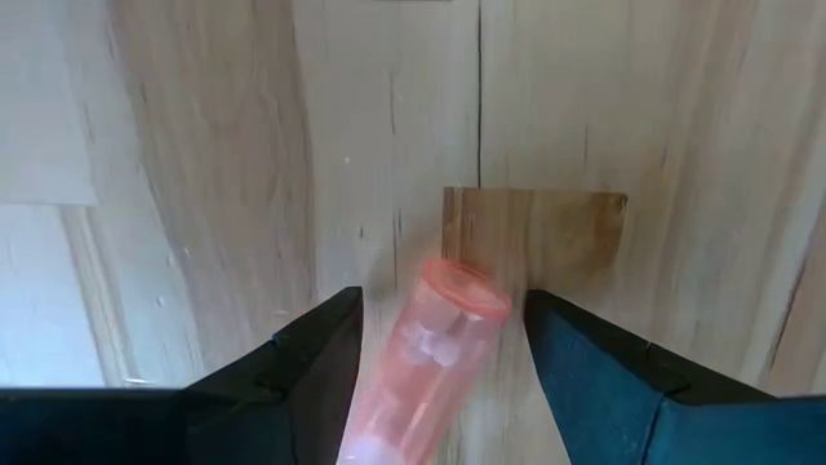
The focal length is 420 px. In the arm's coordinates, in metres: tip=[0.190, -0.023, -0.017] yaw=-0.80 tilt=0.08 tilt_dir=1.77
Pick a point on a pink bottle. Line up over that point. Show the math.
Pink bottle: pixel (420, 376)
Spot straight below the gripper: (454, 308)
Gap right in the picture ~ -0.008 m
Gap up in the picture ~ -0.020 m
Picture right, in the arm's axes = (cos(yaw), sin(yaw)) = (cos(-0.80), sin(-0.80)) = (0.697, -0.717)
Picture up, in the arm's axes = (-sin(yaw), cos(yaw)) = (0.717, 0.697)
Move = gap right * picture right + gap up * picture up = -0.008 * (0.697, -0.717) + (-0.020) * (0.717, 0.697) = (-0.020, -0.008) m
Target = tip + move = (0.190, -0.023) + (-0.020, -0.008) = (0.170, -0.031) m
Distance to move = sqrt((-0.020)**2 + (-0.008)**2) = 0.022 m
Lined up before moving (within 0.02 m)? 0.022 >= 0.02, so no
